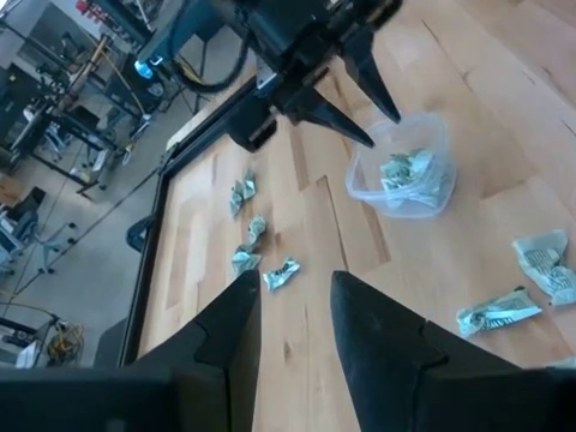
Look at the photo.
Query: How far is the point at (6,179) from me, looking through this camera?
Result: Estimated at 4433 millimetres.
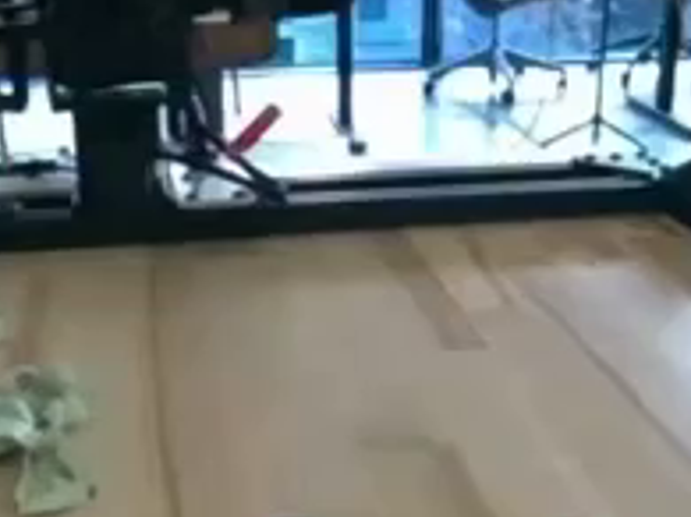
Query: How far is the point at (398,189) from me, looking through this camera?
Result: Estimated at 787 millimetres.
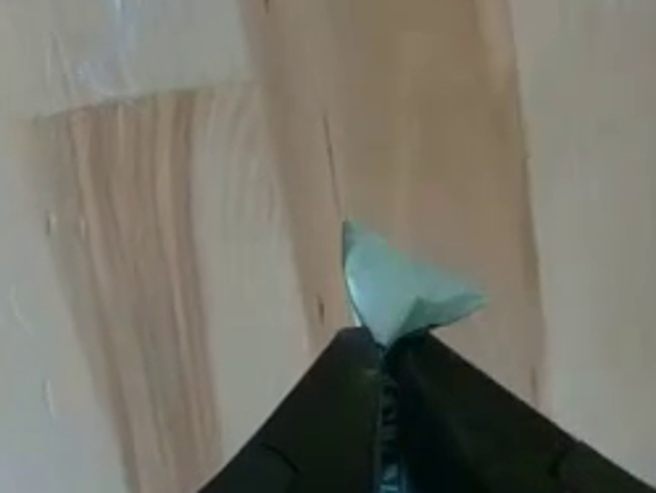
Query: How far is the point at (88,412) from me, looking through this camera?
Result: Estimated at 169 millimetres.
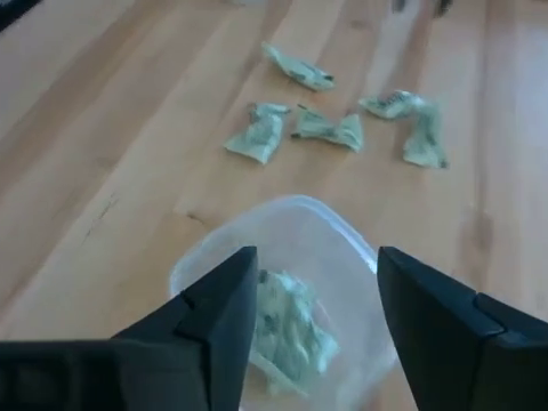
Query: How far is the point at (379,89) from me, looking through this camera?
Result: Estimated at 295 millimetres.
